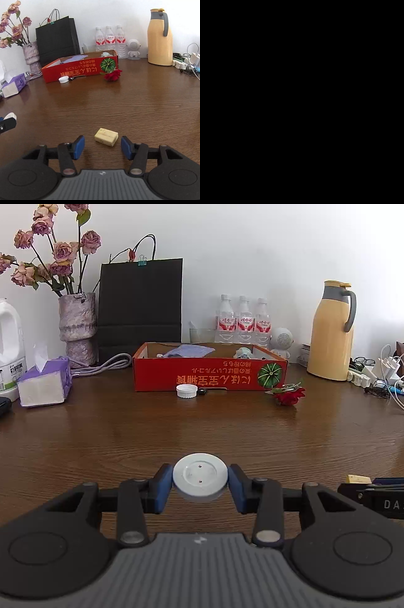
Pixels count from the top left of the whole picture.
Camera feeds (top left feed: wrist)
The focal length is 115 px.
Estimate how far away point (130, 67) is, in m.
0.486
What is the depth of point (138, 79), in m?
0.358
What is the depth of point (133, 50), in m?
0.605
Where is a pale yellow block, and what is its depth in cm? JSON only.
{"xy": [106, 137], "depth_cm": 16.4}
